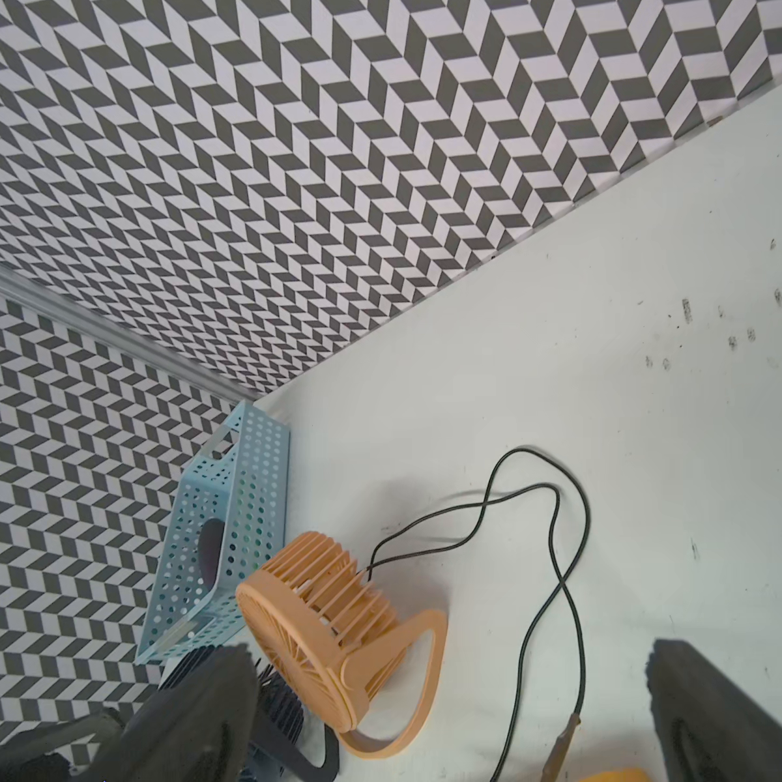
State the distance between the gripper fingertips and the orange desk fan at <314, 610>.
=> Approximately 0.222 metres.
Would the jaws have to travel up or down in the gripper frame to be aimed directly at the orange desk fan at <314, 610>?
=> Down.
